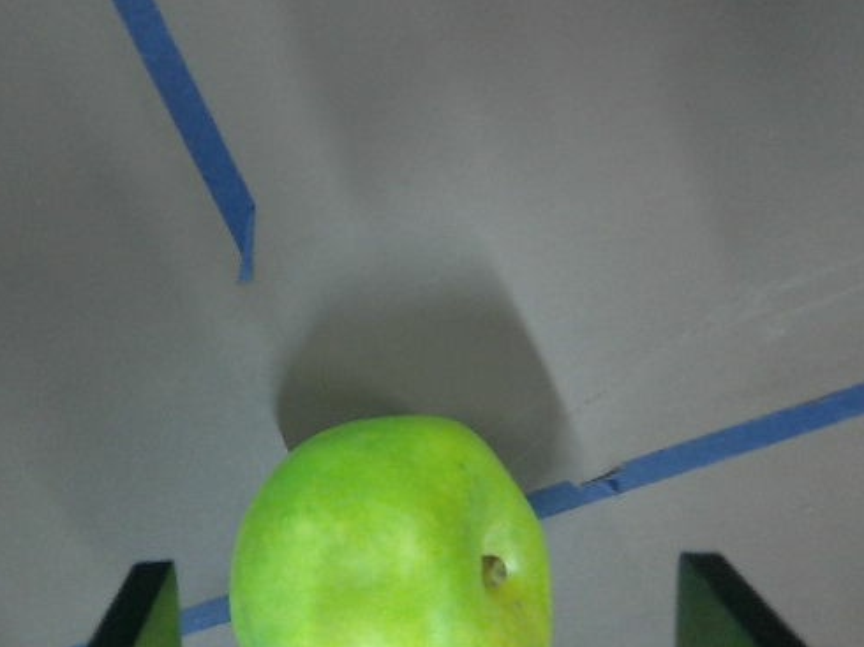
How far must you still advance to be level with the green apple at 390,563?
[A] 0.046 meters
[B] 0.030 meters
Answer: B
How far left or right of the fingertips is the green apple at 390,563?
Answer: left 0.005 meters
